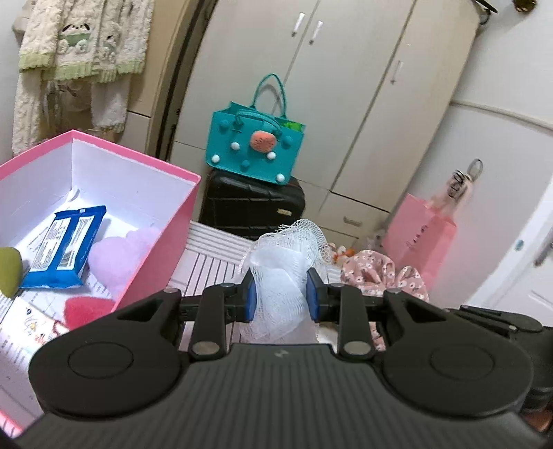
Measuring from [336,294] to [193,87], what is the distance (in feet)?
3.19

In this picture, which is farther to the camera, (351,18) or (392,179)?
(392,179)

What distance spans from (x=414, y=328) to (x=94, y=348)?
0.09m

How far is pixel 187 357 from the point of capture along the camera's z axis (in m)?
0.06

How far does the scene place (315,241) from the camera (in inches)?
6.26

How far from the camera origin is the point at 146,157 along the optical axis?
0.859 feet

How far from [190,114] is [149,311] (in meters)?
0.98

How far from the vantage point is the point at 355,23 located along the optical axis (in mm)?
742

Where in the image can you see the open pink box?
[169,242]

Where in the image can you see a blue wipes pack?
(66,249)

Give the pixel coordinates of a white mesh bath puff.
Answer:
[287, 263]

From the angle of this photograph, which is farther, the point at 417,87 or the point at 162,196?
the point at 417,87

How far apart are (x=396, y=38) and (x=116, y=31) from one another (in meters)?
1.07

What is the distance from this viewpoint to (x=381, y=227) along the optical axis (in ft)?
3.98

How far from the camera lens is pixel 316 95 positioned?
89.7cm

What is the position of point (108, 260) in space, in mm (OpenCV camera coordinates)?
(-175, 49, 218)

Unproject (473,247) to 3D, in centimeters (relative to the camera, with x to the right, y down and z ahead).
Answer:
(60.4, 10.8, 62.9)

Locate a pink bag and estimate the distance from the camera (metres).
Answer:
(418,235), 0.841 metres

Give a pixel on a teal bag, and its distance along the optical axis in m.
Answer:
(256, 149), 0.778 m

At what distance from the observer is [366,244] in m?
1.16

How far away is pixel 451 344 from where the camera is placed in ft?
0.17

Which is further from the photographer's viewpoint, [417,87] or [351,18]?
[417,87]

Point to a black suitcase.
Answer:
(252, 204)
